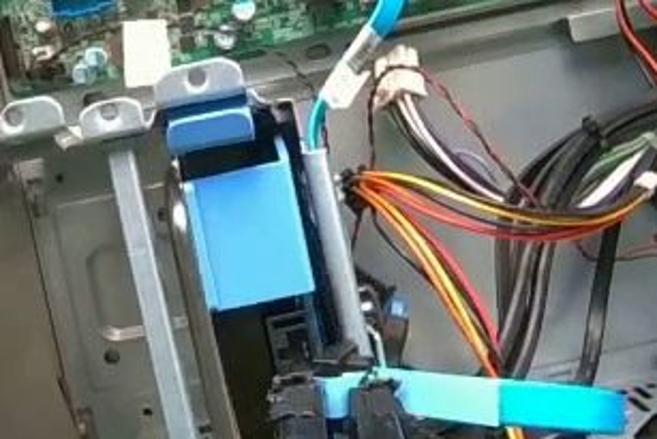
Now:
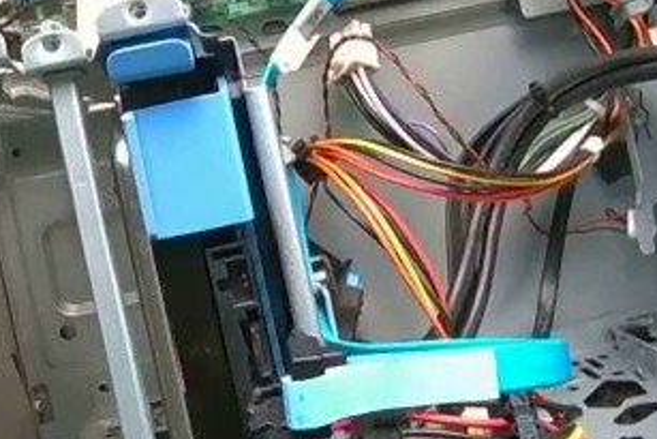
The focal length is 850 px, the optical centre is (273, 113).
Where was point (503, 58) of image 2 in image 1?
[551, 81]
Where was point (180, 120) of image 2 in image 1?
[241, 189]
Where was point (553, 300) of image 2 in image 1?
[601, 330]
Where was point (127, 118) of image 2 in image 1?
[187, 189]
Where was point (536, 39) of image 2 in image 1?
[584, 62]
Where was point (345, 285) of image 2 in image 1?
[390, 314]
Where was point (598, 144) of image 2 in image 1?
[653, 180]
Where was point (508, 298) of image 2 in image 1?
[554, 320]
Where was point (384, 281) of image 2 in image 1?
[428, 307]
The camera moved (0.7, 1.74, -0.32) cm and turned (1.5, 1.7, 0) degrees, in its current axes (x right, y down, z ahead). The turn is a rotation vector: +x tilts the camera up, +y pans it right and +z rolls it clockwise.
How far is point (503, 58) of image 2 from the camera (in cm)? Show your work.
In image 1: (551, 81)
Lens distortion: small
Without the rotation = (551, 81) rotated by (-1.5, -1.7, 0) degrees = (523, 103)
Parallax in y = 103 - 58 = 45 px
Pixels from centre = 103 - 113 = -10 px
Depth = (focal length · move down - pixels from centre · move ahead) / parallax = (850 · 1.74 - (-10) · (-0.32)) / 45 = (1479 - 3.2) / 45 = 1475.8 / 45 = 32.8 cm
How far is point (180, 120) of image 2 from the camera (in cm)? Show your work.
In image 1: (241, 189)
Lens distortion: small
Without the rotation = (241, 189) rotated by (-1.5, -1.7, 0) degrees = (216, 212)
Parallax in y = 212 - 120 = 92 px
Pixels from centre = 212 - 113 = 99 px
Depth = (focal length · move down - pixels from centre · move ahead) / parallax = (850 · 1.74 - 99 · (-0.32)) / 92 = (1479 - (-31.68)) / 92 = 1510.68 / 92 = 16.4 cm
